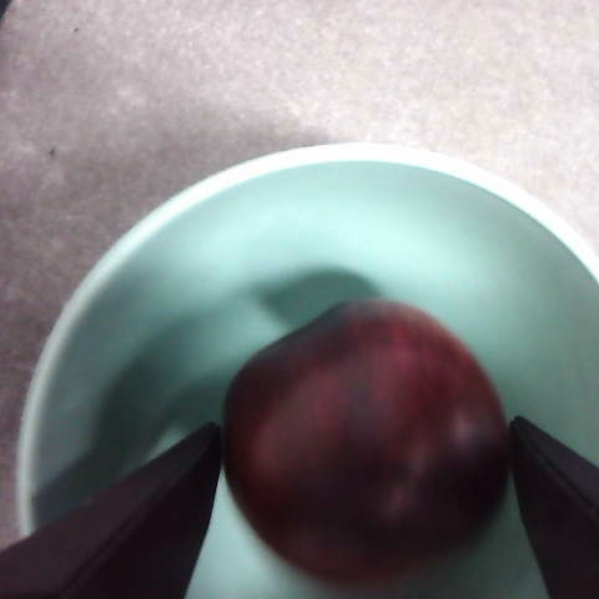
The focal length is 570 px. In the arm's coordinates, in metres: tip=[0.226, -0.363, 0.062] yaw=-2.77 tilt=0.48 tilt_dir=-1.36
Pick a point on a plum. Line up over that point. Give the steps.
Plum: pixel (366, 437)
Spot straight below the gripper: (372, 436)
Offset right in the picture ≈ -0.003 m
Offset up in the picture ≈ 0.003 m
Picture right, in the arm's axes = (cos(yaw), sin(yaw)) = (cos(-2.77), sin(-2.77)) = (-0.932, -0.363)
Picture up, in the arm's axes = (-sin(yaw), cos(yaw)) = (0.363, -0.932)
Move = offset right × picture right + offset up × picture up = -0.003 × (-0.932, -0.363) + 0.003 × (0.363, -0.932) = (0.004, -0.002) m
Goal = tip + move = (0.226, -0.363) + (0.004, -0.002) = (0.230, -0.365) m
Length of the move = √(0.004² + (-0.002)²) = 0.004 m
Lined up before the move (within 0.02 m)? 0.004 < 0.02, so yes
